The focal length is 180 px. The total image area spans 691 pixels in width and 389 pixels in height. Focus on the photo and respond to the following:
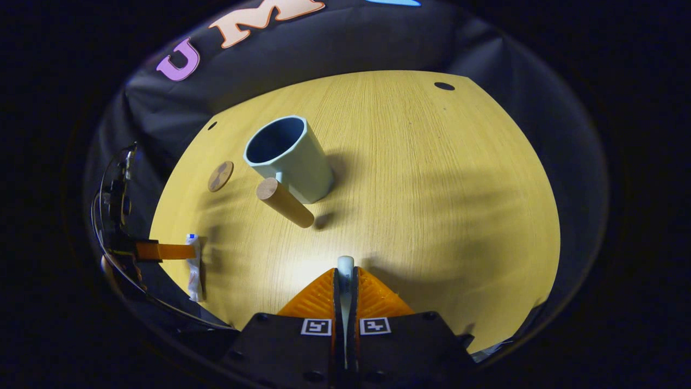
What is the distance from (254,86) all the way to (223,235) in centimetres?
60.5

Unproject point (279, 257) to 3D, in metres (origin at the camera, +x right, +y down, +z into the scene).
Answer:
(-0.081, 0.086, 0.189)

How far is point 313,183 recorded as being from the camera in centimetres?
18.5

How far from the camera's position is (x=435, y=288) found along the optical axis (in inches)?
5.22

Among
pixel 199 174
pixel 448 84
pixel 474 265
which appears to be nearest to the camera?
pixel 474 265

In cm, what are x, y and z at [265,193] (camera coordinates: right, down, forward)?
(-5.8, -0.1, 11.8)

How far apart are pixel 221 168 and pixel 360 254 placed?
348mm

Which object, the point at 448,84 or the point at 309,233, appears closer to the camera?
the point at 309,233

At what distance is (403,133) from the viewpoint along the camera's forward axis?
0.779 feet

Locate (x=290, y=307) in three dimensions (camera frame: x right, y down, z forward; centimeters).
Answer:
(-3.2, 7.4, 7.8)

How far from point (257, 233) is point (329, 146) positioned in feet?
0.584

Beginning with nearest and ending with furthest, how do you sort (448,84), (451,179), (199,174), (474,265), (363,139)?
(474,265), (451,179), (363,139), (448,84), (199,174)

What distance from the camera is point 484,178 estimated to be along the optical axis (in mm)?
173

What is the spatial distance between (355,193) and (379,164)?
0.054 m

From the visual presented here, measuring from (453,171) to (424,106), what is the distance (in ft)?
0.548

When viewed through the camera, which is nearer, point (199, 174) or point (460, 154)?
point (460, 154)

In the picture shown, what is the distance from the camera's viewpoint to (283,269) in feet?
0.594

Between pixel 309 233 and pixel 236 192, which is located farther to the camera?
pixel 236 192

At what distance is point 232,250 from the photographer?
0.688ft

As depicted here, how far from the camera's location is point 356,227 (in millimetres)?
187

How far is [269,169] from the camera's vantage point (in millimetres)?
141

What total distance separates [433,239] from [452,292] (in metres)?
0.070

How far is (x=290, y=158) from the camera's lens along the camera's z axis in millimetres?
140
